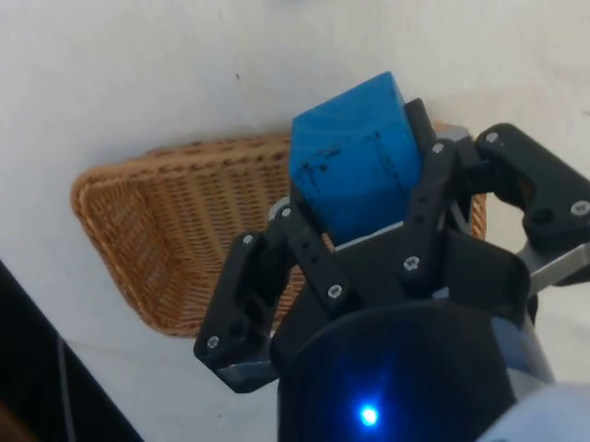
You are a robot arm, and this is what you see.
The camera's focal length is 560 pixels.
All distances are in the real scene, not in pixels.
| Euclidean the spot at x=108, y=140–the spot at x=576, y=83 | 14.1 in |
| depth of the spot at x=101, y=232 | 17.2 in |
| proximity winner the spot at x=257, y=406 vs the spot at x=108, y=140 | the spot at x=108, y=140 |
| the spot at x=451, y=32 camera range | 15.2 in |
